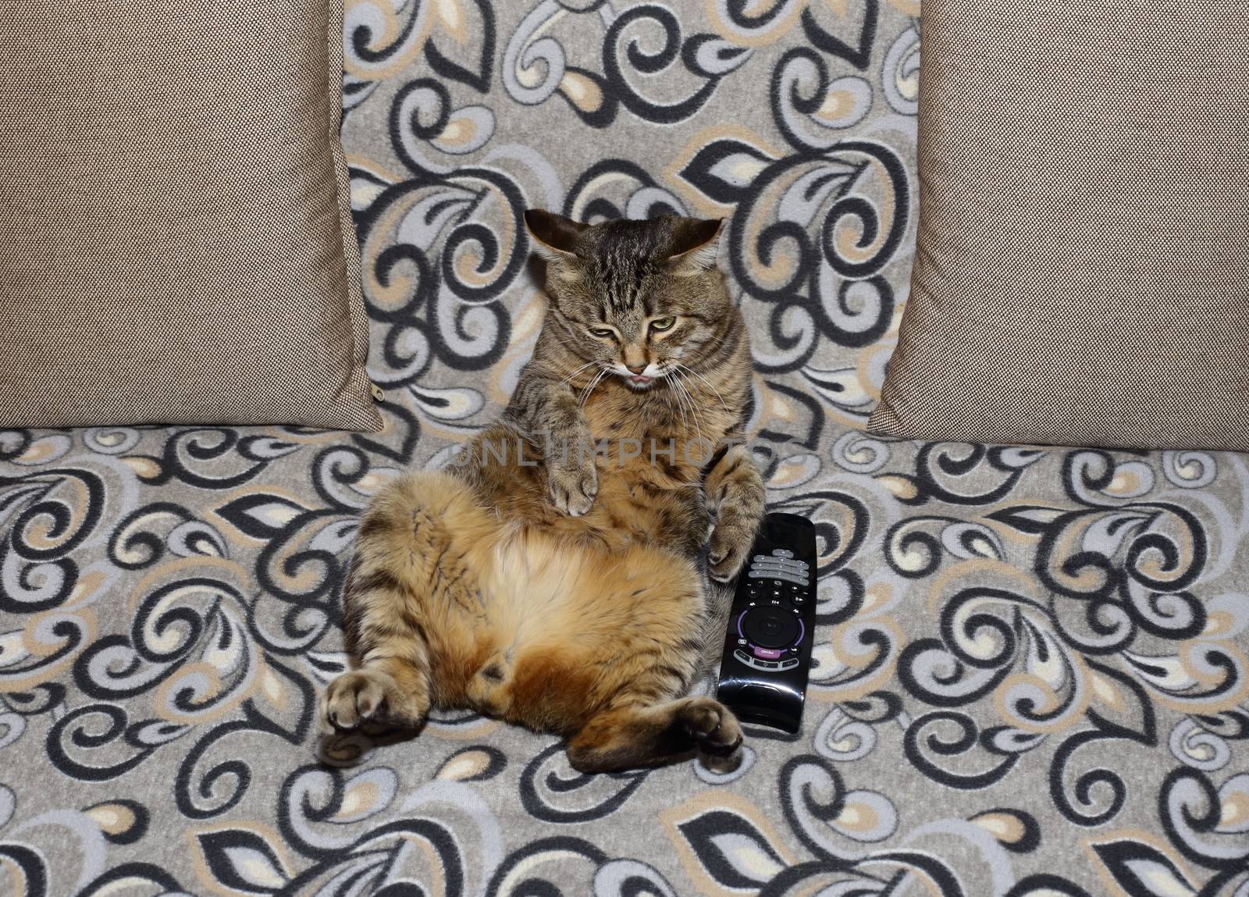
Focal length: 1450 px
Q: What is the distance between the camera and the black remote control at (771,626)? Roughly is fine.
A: 1.11m
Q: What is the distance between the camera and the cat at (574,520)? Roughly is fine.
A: 1.19m
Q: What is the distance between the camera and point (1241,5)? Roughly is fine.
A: 1.10m
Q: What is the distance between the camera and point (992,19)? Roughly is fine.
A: 1.13m
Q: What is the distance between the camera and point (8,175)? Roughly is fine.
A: 1.17m
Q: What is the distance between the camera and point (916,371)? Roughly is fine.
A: 1.26m
